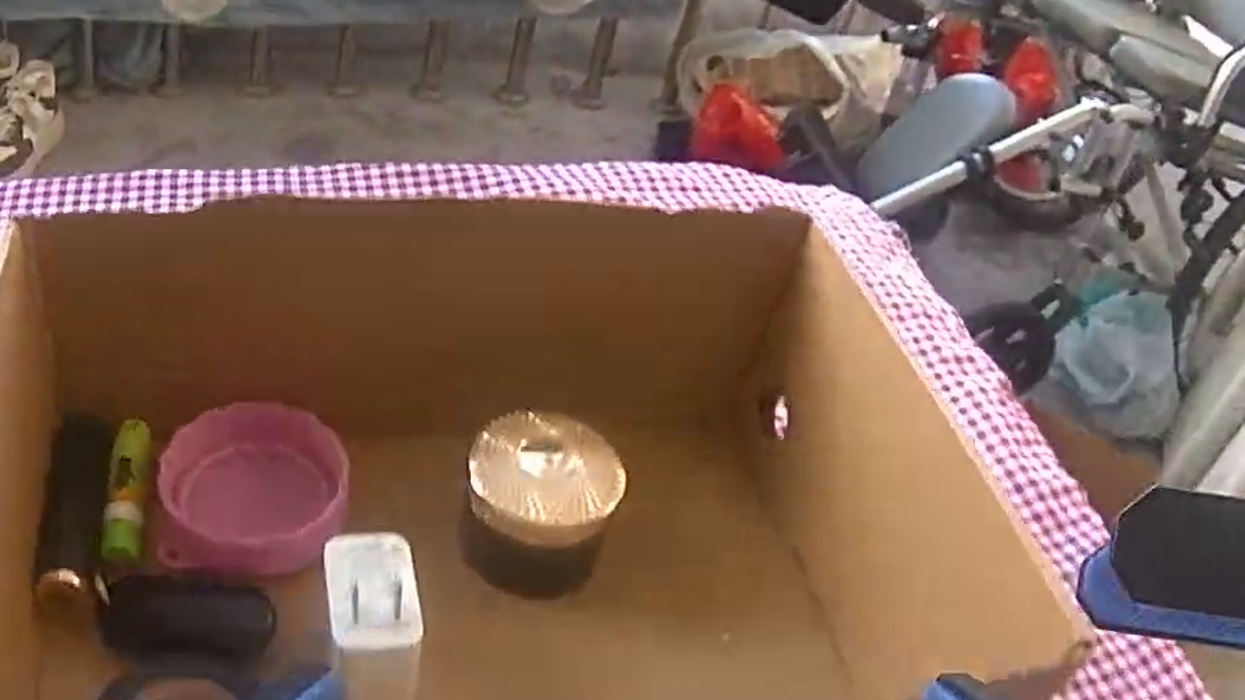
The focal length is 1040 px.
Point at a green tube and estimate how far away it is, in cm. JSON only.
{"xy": [123, 491], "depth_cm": 34.6}
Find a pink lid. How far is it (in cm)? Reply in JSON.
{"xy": [252, 484], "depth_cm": 36.9}
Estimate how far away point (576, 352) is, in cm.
41.7
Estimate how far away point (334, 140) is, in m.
1.483
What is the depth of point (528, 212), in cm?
36.6
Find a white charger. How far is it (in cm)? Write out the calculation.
Position in the image: (373, 623)
Edge pixels: (329, 634), (423, 624)
Apparent size = √((423 − 329)² + (634 − 624)²) = 95 px
Physical size ≈ 2.8 cm
Depth = focal length × physical size ÷ apparent size = 1040 × 2.8 ÷ 95 = 30.7 cm
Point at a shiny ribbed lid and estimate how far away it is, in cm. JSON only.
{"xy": [543, 505], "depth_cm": 35.4}
